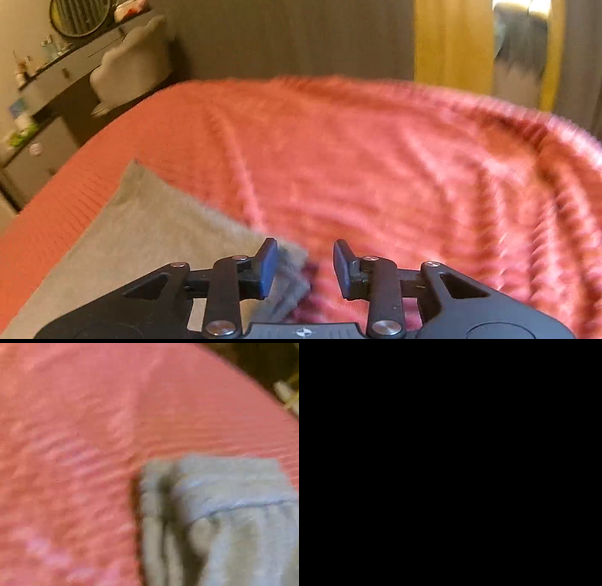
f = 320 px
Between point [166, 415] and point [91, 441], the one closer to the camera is point [91, 441].
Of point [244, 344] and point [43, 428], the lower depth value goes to point [43, 428].
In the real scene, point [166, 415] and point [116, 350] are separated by 0.144 m, point to point.
